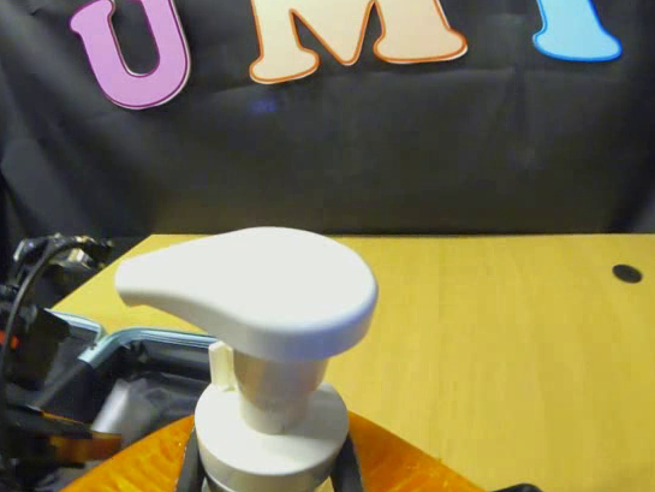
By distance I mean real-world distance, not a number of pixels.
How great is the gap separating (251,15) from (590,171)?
2.292 ft

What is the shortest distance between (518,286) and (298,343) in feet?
1.859

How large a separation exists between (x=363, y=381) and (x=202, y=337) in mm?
192

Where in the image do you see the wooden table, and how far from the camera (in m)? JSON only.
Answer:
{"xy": [530, 357], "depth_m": 0.414}

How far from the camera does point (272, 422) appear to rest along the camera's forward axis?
0.095 metres

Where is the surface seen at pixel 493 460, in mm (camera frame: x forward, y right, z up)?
(299, 173, -233)

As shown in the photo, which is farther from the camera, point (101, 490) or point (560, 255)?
point (560, 255)

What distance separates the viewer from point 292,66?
23.87 inches

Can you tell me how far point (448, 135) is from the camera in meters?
0.624

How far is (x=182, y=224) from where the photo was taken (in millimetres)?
796

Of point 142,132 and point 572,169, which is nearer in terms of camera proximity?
point 572,169

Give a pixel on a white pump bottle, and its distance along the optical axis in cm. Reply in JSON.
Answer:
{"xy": [254, 309], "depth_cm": 7.0}

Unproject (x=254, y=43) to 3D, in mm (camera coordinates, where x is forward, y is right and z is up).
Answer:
(593, -116, 409)

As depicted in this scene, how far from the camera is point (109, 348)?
1.290ft

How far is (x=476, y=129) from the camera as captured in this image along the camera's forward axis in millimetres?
609

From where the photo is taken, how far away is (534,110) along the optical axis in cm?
57.1

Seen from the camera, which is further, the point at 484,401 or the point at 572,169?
the point at 572,169

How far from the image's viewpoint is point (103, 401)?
37.2 cm

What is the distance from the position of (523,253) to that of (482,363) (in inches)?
11.69
